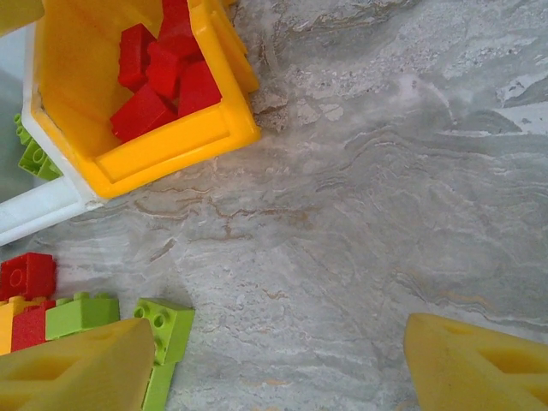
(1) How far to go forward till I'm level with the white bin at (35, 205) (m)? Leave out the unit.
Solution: 0.146
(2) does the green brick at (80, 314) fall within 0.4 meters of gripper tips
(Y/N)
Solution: Y
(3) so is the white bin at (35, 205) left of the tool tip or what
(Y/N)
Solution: Y
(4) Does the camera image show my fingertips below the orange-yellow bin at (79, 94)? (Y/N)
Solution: Y
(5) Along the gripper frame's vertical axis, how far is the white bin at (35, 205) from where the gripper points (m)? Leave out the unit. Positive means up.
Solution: -0.029
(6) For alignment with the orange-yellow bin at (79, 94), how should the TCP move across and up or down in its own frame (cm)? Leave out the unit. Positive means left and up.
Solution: (13.2, 4.5)
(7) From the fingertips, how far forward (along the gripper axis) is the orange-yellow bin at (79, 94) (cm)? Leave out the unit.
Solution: 16.5
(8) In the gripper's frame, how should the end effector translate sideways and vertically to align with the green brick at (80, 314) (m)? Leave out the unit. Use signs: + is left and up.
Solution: (0.123, -0.079)
